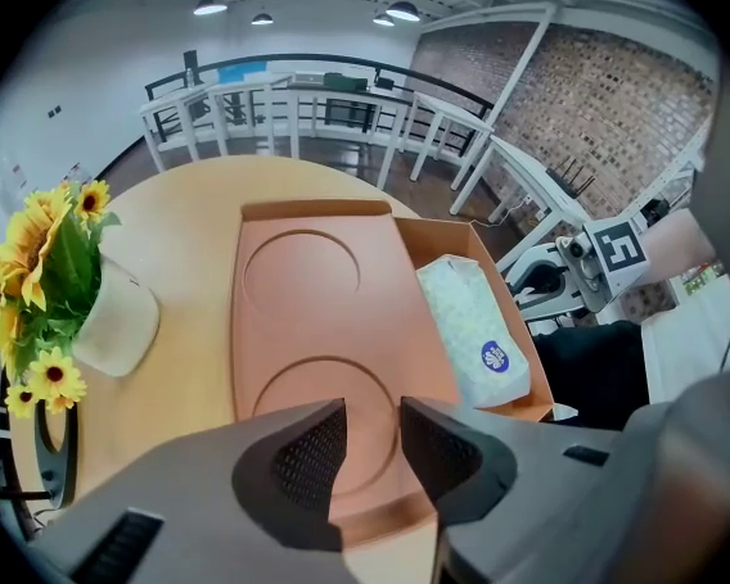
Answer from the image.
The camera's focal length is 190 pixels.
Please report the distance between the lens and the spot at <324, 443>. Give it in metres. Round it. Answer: 0.08 m.
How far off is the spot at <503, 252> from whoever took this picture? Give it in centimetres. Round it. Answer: 122 cm.
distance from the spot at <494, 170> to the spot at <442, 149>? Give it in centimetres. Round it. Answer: 63 cm.
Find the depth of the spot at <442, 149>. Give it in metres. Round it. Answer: 1.87 m.
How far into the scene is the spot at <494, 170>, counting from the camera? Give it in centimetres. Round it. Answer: 163 cm.
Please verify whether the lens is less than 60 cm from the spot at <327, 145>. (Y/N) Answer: N.
